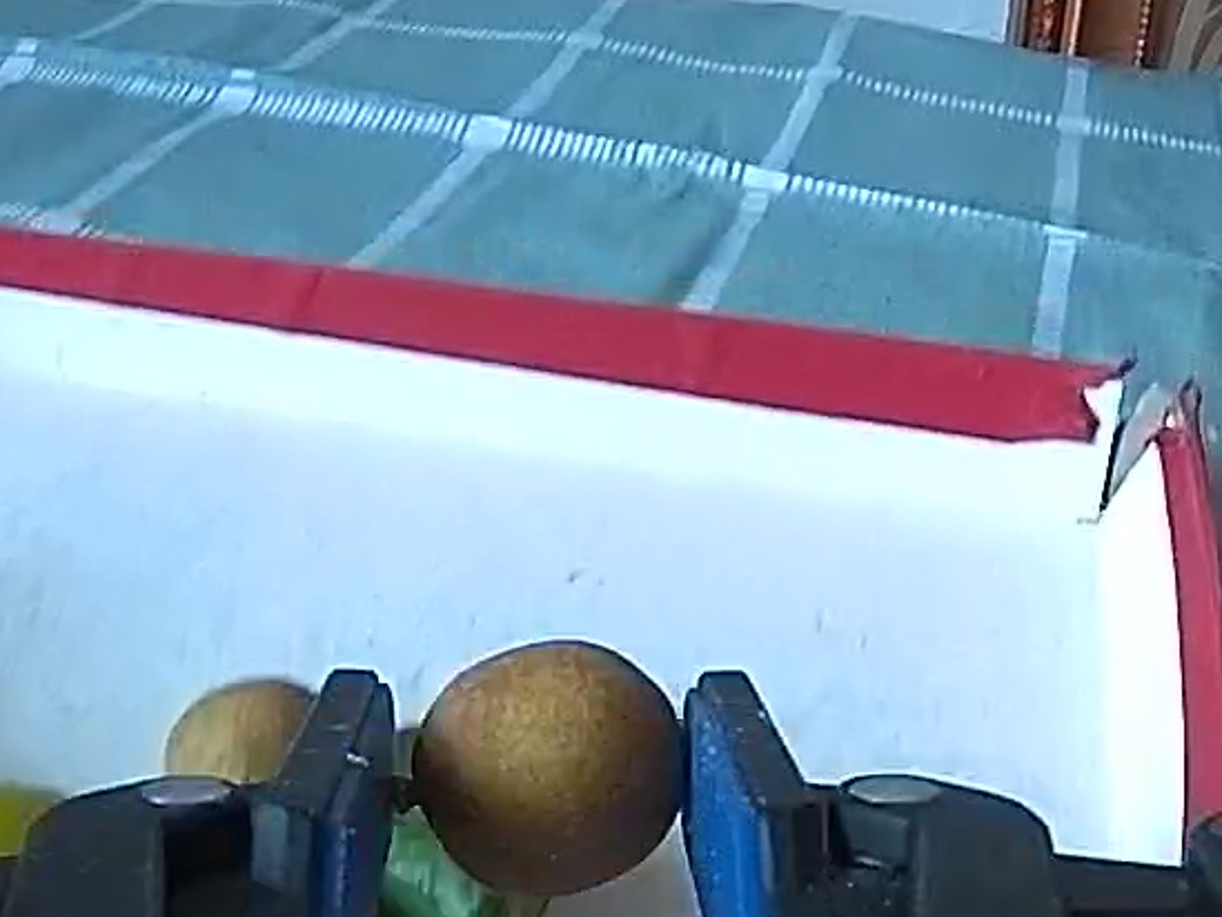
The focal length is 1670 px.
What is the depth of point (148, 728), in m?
0.27
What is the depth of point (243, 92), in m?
0.54
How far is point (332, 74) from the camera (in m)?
0.56
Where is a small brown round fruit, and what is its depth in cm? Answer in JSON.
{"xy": [546, 755], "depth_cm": 12.8}
